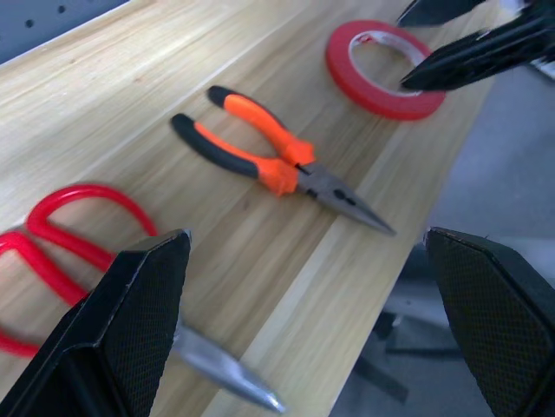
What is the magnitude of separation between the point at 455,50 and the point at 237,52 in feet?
0.55

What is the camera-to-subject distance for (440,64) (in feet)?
0.67

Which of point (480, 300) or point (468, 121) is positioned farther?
point (468, 121)

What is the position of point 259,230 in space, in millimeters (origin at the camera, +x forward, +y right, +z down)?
(216, -11, 13)

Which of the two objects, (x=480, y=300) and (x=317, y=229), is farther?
(x=317, y=229)

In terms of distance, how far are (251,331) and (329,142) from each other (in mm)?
150

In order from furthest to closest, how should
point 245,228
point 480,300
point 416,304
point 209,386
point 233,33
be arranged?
1. point 416,304
2. point 233,33
3. point 245,228
4. point 209,386
5. point 480,300

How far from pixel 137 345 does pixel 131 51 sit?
0.841 feet

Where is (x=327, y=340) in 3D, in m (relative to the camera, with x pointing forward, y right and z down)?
(0.196, 0.029, 0.076)

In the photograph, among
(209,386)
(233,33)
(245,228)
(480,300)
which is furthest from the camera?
(233,33)

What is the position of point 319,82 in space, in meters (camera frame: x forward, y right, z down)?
(0.289, 0.036, -0.108)

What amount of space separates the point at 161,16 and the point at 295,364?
285mm

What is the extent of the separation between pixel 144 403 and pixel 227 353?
116mm

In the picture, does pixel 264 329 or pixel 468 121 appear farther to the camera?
pixel 468 121

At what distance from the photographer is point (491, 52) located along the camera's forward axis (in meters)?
0.19

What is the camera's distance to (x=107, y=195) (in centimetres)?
19.6

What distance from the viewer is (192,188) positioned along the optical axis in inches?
8.57

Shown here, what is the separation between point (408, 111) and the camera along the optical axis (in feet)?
0.93

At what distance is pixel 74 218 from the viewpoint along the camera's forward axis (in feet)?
0.63

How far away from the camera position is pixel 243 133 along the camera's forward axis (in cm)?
24.6

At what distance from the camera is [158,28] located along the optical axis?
0.905 ft

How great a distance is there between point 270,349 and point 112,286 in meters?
0.14

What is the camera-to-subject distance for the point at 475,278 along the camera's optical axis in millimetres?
73
